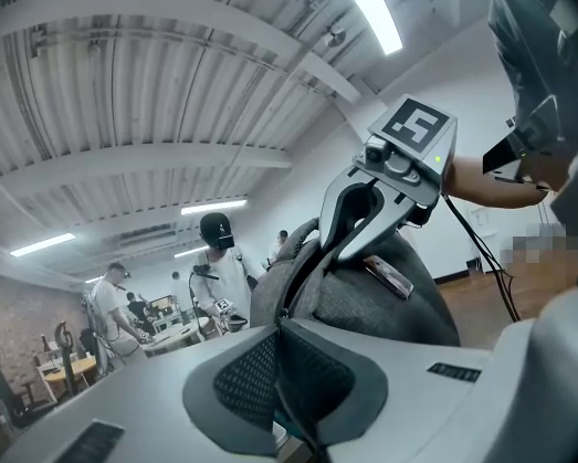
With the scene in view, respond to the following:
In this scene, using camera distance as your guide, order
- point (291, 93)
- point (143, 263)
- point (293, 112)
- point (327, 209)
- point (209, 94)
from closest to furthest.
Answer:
1. point (327, 209)
2. point (209, 94)
3. point (291, 93)
4. point (293, 112)
5. point (143, 263)

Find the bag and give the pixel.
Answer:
(371, 295)

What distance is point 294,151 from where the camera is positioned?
301.8 centimetres

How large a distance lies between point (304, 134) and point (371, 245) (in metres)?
3.19

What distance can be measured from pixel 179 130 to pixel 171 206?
188.4cm

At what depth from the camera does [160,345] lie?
1.28 meters

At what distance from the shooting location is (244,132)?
85.39 inches

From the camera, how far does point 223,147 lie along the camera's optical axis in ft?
7.11

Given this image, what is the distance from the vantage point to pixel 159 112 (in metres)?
1.24

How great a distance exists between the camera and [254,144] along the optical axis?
253.0 cm

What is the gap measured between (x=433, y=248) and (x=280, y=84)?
269.8 centimetres

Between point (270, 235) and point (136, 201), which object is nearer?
point (136, 201)

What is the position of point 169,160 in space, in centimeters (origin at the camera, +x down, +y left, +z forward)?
(-85.8, 140.4, 163.9)

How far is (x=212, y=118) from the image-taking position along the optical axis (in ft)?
5.59

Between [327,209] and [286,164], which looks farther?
[286,164]

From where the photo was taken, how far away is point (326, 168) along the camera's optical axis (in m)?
2.77

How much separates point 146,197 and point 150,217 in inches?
19.72

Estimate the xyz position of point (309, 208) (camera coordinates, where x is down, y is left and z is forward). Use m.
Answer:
(-0.444, -0.399, 3.155)
